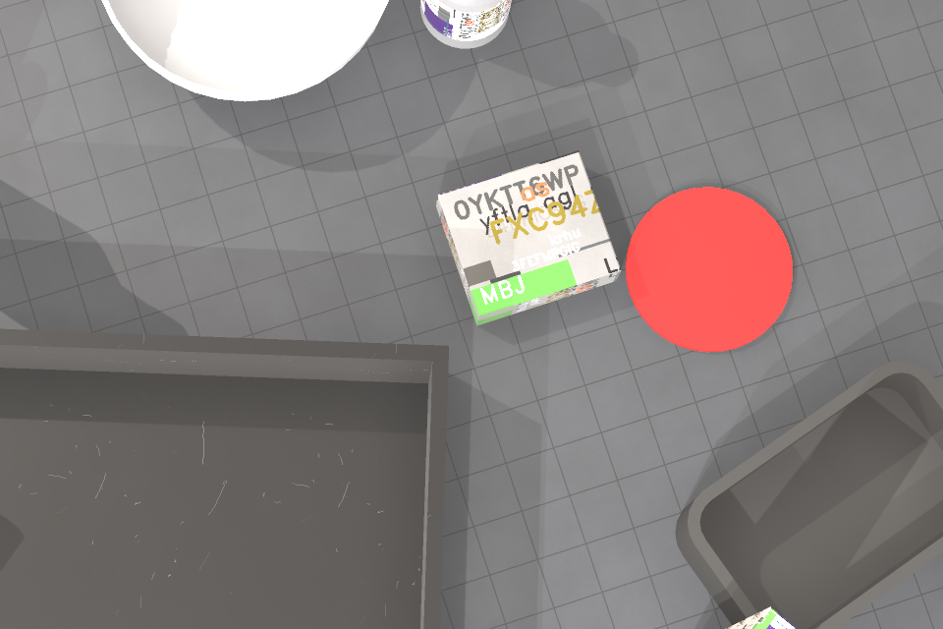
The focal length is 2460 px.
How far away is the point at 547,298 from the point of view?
1.400 metres

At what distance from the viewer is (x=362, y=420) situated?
1.395 m

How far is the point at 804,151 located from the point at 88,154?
41.7 centimetres

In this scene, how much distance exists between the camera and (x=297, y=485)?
1.386m

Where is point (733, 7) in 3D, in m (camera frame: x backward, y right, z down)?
(-1.457, 0.155, -0.182)

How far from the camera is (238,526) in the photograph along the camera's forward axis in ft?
4.526

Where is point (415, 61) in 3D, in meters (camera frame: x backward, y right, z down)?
(-1.441, -0.033, -0.148)

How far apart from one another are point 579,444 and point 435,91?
8.79 inches

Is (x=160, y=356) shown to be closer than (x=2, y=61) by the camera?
Yes

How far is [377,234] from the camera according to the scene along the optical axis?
141.9 centimetres

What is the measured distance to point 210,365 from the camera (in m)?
1.363

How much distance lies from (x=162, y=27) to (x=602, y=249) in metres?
0.285

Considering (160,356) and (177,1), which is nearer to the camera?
(160,356)

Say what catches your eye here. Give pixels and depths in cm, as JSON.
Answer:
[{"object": "box", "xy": [527, 238], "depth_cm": 139.3}]

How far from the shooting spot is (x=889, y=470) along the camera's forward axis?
140.3 centimetres

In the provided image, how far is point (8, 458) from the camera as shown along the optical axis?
1381mm

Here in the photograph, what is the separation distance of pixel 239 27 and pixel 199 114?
0.057 metres
